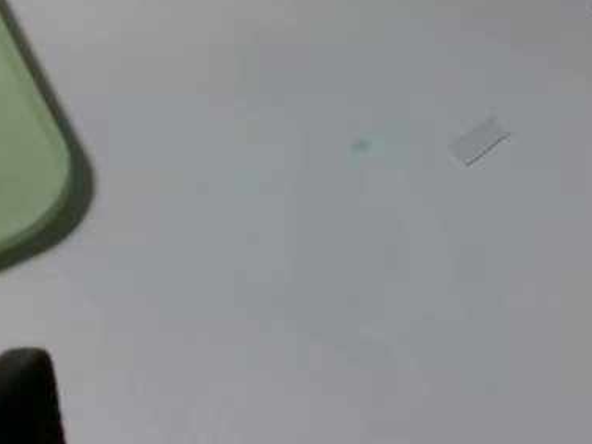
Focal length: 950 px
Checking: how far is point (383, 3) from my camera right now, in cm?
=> Roughly 45.7 cm.
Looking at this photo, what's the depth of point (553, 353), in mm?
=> Its depth is about 369 mm.
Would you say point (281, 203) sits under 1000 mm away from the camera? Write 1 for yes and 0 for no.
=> 1
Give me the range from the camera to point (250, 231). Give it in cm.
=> Maybe 40.1 cm.
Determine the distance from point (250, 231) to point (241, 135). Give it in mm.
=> Just about 48 mm.
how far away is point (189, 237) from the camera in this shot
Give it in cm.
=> 40.0 cm from the camera.
